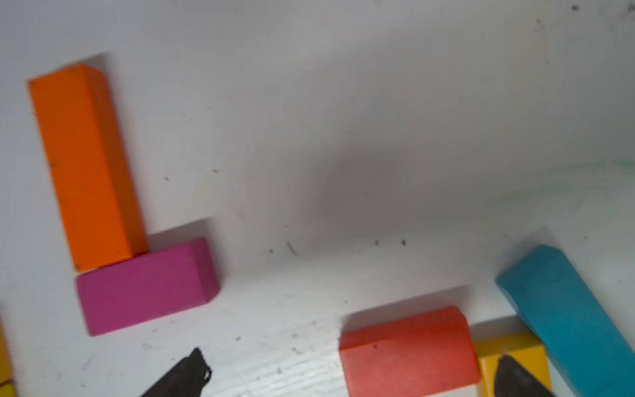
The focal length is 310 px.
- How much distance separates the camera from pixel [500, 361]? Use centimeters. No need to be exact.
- 8 cm.
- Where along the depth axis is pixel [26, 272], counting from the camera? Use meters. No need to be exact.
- 0.18 m.
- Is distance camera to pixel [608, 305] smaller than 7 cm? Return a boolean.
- False
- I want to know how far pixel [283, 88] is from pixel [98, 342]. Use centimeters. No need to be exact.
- 16 cm.
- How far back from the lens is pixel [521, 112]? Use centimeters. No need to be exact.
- 14 cm.
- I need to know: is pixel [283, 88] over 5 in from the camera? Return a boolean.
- True
